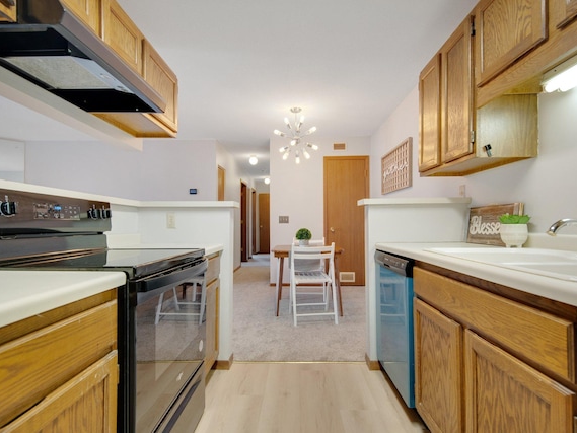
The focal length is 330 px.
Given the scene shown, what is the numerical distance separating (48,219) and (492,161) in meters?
2.22

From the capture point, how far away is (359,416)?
1.71 metres

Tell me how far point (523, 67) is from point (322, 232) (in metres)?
3.94

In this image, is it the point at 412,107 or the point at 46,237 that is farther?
the point at 412,107

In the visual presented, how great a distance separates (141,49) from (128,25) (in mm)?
176

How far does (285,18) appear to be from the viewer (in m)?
2.13

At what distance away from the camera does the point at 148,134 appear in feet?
8.08

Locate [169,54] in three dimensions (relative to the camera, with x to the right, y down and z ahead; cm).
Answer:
(-94, -128, 256)

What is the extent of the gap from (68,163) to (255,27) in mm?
4468

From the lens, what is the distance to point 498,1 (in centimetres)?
141

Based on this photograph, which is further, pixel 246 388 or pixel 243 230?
pixel 243 230

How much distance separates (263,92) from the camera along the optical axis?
3.35m

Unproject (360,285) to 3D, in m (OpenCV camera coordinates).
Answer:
(1.11, 1.06, 5.04)

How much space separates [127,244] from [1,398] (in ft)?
5.29

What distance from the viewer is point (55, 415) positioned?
64 cm

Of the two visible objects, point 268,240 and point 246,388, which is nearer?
point 246,388

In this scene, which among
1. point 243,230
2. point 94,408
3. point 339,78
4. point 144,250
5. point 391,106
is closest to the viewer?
point 94,408

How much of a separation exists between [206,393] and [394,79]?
3.00m

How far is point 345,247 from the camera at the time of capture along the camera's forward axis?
16.7 feet

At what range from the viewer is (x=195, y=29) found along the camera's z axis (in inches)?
88.2

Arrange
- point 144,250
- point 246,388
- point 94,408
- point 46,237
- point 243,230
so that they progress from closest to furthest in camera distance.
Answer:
point 94,408 → point 46,237 → point 144,250 → point 246,388 → point 243,230

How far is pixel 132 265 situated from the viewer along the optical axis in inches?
38.5

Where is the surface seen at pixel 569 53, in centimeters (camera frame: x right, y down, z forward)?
(92, -53, 108)
